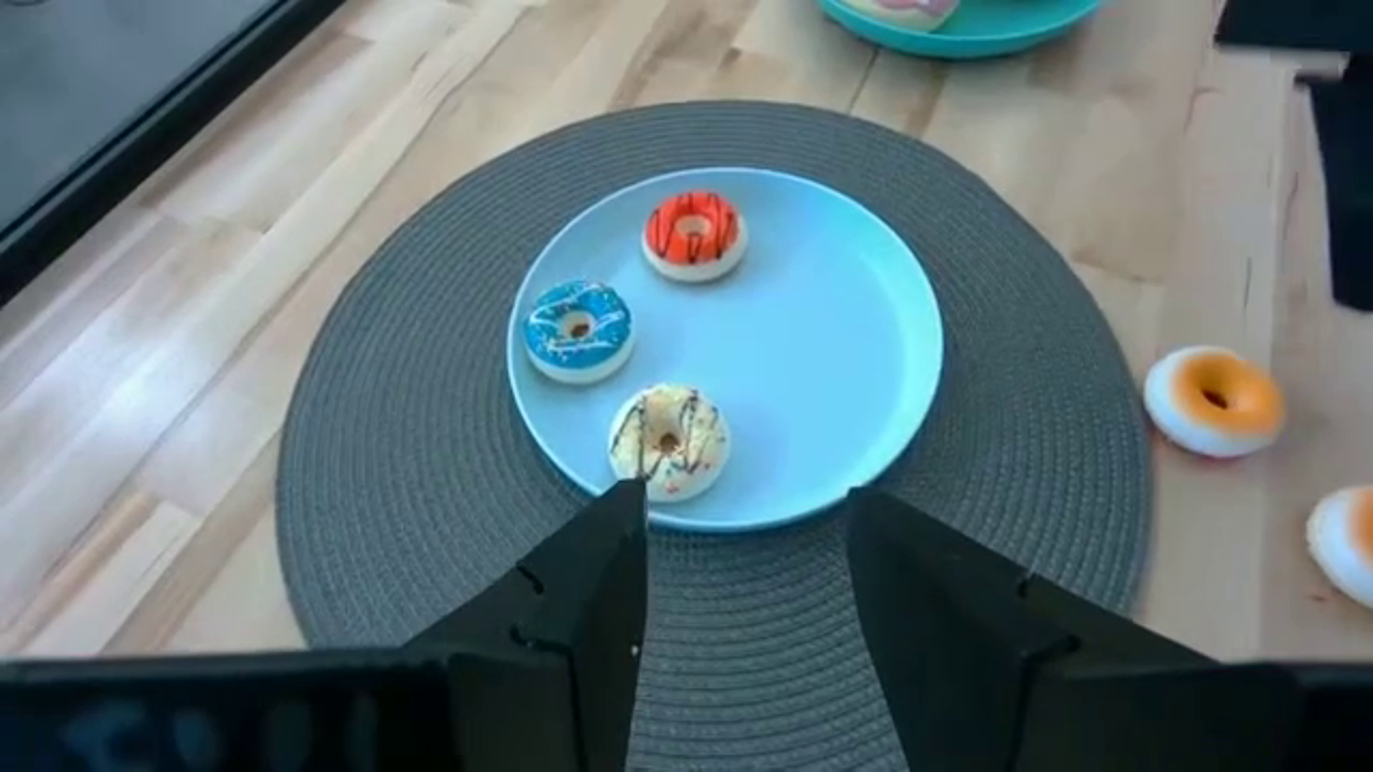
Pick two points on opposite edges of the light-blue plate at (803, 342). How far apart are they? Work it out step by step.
Physical size ≈ 18.2 cm
Edges: (507, 349), (942, 349)
Size in pixels = 942 - 507 = 435 px
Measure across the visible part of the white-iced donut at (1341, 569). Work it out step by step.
Physical size ≈ 3.5 cm
Edges: (1339, 492), (1339, 588)
Size in pixels = 588 - 492 = 96 px
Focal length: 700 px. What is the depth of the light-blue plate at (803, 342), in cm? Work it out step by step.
Depth = focal length · physical size / size in pixels = 700 · 18.2 / 435 = 29.3 cm
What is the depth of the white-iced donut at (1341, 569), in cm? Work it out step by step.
Depth = focal length · physical size / size in pixels = 700 · 3.5 / 96 = 25.5 cm
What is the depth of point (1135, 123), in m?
0.37
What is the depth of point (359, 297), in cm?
33.1
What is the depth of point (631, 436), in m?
0.27
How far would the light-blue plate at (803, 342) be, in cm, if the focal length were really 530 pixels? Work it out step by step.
Depth = focal length · physical size / size in pixels = 530 · 18.2 / 435 = 22.2 cm
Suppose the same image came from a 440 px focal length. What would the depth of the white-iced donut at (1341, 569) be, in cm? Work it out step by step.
Depth = focal length · physical size / size in pixels = 440 · 3.5 / 96 = 16.0 cm
